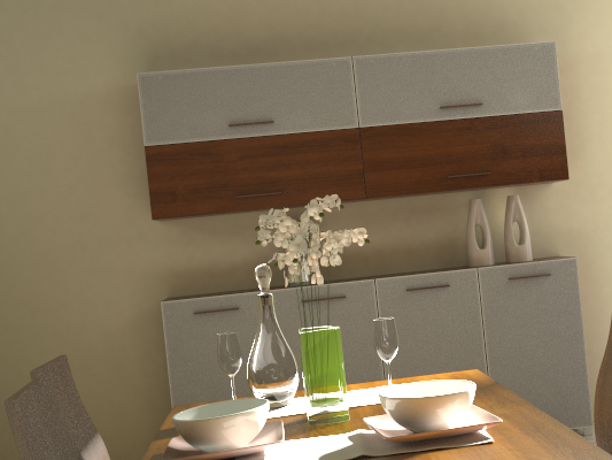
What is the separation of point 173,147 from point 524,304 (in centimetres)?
211

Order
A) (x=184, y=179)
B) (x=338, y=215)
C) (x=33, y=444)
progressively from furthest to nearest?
(x=338, y=215)
(x=184, y=179)
(x=33, y=444)

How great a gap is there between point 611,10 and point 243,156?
2.39m

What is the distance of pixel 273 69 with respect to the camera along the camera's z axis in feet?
18.3

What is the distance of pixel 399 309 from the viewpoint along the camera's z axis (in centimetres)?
560

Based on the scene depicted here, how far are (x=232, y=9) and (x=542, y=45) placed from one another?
178 cm

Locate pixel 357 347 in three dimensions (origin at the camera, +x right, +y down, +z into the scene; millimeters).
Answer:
(285, 647, 5592)

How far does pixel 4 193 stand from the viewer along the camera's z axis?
5.88 metres

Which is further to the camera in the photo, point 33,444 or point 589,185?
point 589,185

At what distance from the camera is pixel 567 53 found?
5990mm

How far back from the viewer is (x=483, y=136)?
5623 mm

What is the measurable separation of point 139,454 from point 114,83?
6.91 feet

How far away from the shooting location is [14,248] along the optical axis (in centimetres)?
588

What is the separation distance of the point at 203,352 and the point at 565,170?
2.24 metres

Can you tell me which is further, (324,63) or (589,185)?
(589,185)

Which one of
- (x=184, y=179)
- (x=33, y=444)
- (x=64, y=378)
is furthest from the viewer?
(x=184, y=179)

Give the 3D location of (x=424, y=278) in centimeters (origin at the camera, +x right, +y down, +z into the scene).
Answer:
(66, 27, 561)

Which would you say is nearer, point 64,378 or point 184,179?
point 64,378

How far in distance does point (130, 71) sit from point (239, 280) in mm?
1327

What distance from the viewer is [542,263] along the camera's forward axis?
18.5 feet

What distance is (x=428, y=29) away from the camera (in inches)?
235

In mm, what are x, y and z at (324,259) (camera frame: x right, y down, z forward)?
(51, 79, 2768)

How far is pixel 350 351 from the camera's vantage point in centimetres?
559
